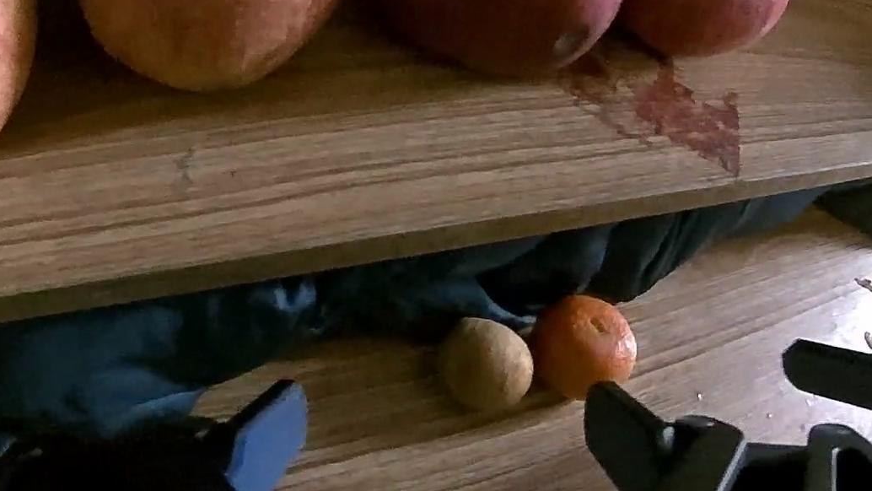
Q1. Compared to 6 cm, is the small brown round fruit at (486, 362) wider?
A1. No

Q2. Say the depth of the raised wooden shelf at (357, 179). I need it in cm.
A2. 13.7 cm

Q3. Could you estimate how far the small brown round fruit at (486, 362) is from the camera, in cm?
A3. 17.0 cm

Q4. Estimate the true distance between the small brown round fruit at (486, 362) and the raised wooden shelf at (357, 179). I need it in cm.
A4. 6.5 cm

